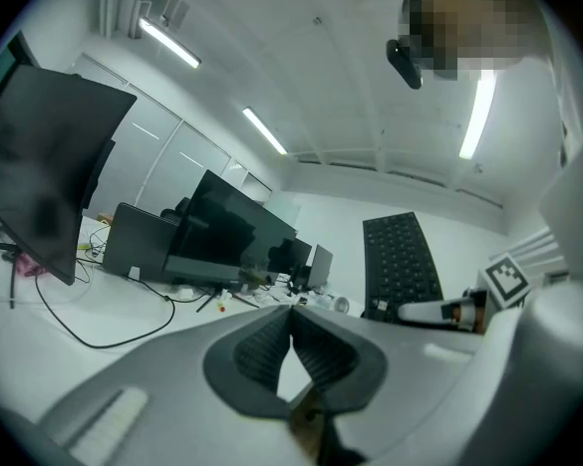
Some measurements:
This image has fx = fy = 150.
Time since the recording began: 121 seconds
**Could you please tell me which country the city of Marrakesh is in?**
Marrakesh is in Morocco.

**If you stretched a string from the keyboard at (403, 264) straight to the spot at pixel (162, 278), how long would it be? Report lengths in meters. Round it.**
0.8 m.

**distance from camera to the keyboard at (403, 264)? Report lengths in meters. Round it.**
0.2 m.

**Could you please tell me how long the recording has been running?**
121 seconds

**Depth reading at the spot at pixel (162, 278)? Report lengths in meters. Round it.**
0.5 m.

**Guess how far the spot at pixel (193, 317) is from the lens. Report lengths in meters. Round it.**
0.4 m.

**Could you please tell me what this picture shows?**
It shows a wide-angle view from a gripper in a bright office, with monitors and cables on a white desk and a black keyboard held upright on the right.

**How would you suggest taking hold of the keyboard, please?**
Gently by its edges, avoiding the keys.

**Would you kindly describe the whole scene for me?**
This appears to be an office or lab with white walls and long ceiling lights. Several dark monitors stand on a white desk among loose cables and small items. Dark gripper fingers are at the bottom centre, and a black keyboard is raised on the right.

